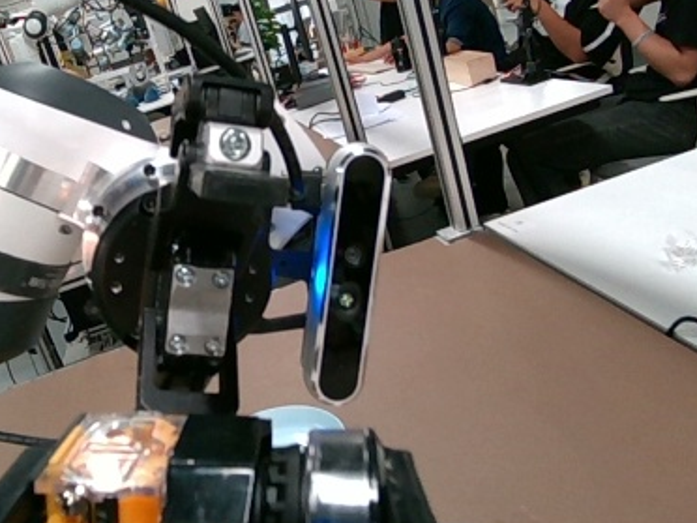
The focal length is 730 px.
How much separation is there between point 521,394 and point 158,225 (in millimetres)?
639

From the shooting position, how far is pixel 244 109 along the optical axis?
276mm

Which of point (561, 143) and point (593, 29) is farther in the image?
point (593, 29)

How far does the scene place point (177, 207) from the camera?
29.1cm

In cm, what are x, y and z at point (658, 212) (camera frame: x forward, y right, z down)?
(121.2, 49.2, -8.0)

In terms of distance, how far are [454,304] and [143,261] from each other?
811mm

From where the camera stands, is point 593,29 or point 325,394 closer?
point 325,394

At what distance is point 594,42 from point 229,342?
2926mm

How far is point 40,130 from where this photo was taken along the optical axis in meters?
0.35

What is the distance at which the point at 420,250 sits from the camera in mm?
1326

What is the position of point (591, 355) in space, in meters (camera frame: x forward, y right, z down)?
(0.892, 0.282, 0.109)

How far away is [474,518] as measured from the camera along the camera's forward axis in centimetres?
69.5

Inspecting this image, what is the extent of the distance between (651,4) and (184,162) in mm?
2588

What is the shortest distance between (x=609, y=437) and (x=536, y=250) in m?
0.49

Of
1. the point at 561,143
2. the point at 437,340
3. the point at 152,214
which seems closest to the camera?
the point at 152,214

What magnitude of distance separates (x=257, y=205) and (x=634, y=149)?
2.22m

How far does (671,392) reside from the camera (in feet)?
2.61

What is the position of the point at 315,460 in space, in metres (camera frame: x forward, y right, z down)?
(0.141, -0.007, 0.038)

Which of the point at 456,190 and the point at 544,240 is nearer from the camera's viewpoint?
the point at 544,240

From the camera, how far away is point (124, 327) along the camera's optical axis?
1.122ft

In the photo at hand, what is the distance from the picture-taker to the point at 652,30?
2.37m

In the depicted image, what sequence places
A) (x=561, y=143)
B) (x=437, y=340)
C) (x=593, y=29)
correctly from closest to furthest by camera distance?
(x=437, y=340)
(x=561, y=143)
(x=593, y=29)

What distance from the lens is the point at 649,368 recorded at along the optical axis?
844 mm
